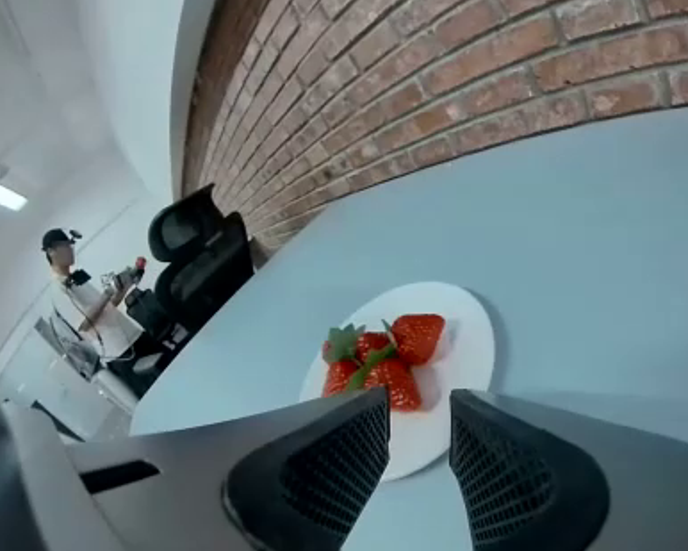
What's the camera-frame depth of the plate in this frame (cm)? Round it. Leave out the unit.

16

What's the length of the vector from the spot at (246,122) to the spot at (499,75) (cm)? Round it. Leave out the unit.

87

